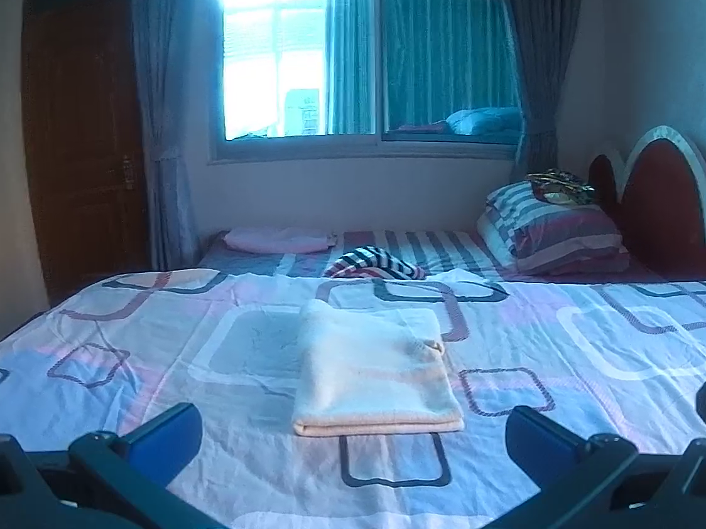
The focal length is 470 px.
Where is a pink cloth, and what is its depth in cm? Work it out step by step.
Location: (276, 241)
Edge pixels: (222, 241), (335, 241)
Size in the image = 335 - 222 = 113 px
True size ≈ 51.9 cm
Distance from the camera = focal length × true size / size in the image = 470 × 51.9 / 113 = 215.9 cm
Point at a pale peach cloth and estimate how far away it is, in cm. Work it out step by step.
Location: (375, 373)
Edge pixels: (299, 368), (446, 368)
Size in the image = 446 - 299 = 147 px
True size ≈ 17.5 cm
Distance from the camera = focal length × true size / size in the image = 470 × 17.5 / 147 = 56.0 cm
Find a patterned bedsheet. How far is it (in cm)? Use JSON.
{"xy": [587, 373], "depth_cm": 56.9}
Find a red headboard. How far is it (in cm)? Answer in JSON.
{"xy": [681, 213], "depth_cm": 143.4}
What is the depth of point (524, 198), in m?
1.87
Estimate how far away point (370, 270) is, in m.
1.34
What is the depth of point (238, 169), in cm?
223.7
